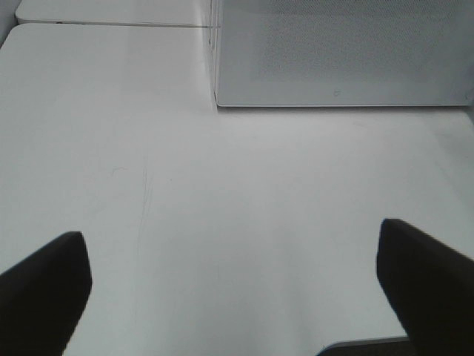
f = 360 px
* **gripper lateral delta to the microwave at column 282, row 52:** Right by 0.068 metres.
* **Image up/down needed from the gripper's centerline for the microwave:** Up.
* **the microwave forward offset from the jaw tips along the approach axis:** 0.403 metres.
